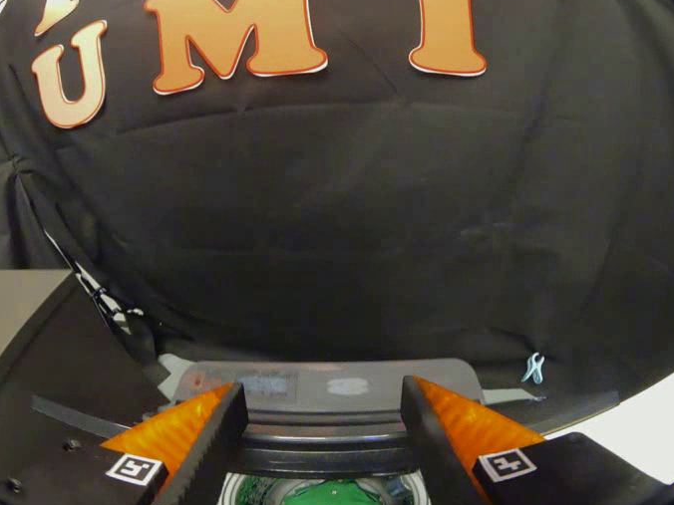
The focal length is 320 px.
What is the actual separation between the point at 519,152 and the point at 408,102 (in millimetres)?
300

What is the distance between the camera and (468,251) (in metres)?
0.789

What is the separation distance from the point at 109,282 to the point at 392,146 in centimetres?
107.1

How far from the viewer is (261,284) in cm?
87.4

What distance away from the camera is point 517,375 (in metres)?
1.011

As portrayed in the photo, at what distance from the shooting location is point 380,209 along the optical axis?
72.6 cm

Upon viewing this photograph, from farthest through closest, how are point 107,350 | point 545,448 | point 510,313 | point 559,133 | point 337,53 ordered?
point 510,313 → point 559,133 → point 337,53 → point 107,350 → point 545,448

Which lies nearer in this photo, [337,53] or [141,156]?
[337,53]

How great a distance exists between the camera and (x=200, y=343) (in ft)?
3.811

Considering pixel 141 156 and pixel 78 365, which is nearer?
pixel 78 365

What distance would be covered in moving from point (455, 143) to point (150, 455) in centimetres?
73.0

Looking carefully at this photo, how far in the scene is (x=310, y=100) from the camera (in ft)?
1.897

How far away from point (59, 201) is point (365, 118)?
0.955 metres

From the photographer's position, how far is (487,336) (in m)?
0.975

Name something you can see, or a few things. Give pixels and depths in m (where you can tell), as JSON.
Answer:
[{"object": "black cloth wall", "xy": [327, 217], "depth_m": 0.743}, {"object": "small pale clip", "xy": [531, 369], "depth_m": 0.968}, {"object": "small square marker", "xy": [135, 468]}]

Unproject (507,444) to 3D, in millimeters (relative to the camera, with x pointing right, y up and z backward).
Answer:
(58, -73, -76)

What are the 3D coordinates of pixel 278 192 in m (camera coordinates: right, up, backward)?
(-0.131, 0.155, -0.706)

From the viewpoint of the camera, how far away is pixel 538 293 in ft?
2.741
